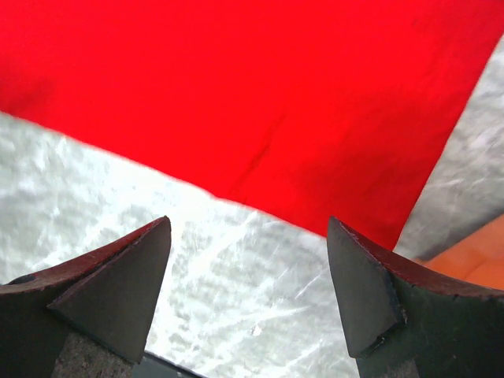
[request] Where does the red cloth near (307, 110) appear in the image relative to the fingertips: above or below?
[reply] Above
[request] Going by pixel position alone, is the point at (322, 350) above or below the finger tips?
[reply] Below
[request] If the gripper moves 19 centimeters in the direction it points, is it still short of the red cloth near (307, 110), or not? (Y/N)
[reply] N
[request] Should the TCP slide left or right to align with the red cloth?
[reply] Right
